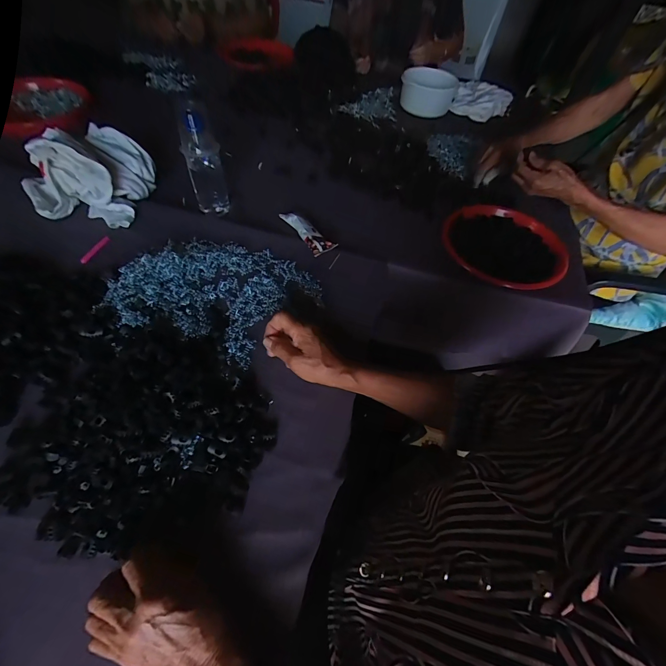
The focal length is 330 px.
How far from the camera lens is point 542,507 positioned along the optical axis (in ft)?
0.652

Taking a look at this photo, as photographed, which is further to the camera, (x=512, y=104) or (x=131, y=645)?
(x=512, y=104)

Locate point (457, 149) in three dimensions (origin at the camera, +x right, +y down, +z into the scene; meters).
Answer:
(0.327, -0.479, 0.875)

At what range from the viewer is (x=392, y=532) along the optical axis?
0.335 metres

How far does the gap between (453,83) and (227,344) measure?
1037 mm

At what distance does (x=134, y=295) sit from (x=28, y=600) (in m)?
0.351

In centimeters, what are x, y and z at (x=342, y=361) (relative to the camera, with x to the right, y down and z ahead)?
(1.2, 3.6, 41.8)

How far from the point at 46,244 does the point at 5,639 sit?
51.9cm

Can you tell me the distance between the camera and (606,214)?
2.103 feet

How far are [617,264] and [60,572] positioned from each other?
100.5 centimetres

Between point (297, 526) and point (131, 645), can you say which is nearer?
point (131, 645)

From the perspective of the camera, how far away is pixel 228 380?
17.02 inches

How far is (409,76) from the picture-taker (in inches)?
37.70

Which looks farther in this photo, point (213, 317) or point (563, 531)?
point (213, 317)

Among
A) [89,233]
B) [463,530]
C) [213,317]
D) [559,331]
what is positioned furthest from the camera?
[559,331]

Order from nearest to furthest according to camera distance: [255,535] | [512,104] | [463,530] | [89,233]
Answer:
[463,530] < [255,535] < [89,233] < [512,104]

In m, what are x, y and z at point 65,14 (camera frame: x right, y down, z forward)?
(-1.124, -1.340, 1.406)

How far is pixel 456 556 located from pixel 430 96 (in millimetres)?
1134

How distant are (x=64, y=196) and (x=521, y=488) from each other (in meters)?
0.772

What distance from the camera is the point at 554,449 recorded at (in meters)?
0.228

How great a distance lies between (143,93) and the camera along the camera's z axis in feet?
3.121

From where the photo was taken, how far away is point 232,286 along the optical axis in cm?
53.6

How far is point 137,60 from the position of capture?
1.043 meters
